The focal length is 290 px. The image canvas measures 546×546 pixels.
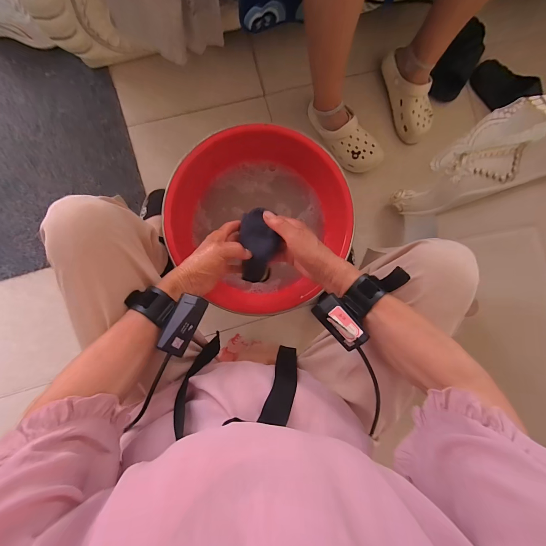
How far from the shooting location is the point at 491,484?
207 mm

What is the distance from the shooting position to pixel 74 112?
2.489 feet

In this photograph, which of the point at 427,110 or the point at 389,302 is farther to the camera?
the point at 427,110

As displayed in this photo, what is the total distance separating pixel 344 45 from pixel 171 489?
749mm

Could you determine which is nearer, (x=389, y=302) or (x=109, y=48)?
(x=389, y=302)

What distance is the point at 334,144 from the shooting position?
0.780 meters

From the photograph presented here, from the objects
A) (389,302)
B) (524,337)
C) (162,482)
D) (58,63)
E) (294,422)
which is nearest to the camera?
(162,482)

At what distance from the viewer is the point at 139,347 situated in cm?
31.9

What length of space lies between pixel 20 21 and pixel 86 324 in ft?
2.797

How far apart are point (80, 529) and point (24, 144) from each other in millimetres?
909

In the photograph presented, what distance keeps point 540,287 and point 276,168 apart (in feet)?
1.772

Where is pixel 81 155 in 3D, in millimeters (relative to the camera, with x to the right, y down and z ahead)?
(-506, -311, 755)

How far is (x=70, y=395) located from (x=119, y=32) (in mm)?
783

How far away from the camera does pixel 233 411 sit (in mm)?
306

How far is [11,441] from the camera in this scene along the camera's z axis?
230 mm

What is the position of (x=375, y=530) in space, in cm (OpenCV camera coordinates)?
(6.6, 16.4, 18.2)

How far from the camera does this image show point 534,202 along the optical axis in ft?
1.555

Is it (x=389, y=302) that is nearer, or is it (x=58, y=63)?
(x=389, y=302)

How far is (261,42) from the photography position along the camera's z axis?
781 mm

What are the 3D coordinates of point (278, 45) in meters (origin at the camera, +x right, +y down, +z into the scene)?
(0.014, -0.628, 0.786)

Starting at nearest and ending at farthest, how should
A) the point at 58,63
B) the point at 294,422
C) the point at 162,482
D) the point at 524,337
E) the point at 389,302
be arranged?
the point at 162,482 < the point at 294,422 < the point at 389,302 < the point at 524,337 < the point at 58,63

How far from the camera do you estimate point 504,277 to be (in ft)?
1.902

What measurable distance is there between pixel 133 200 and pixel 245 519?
763 mm
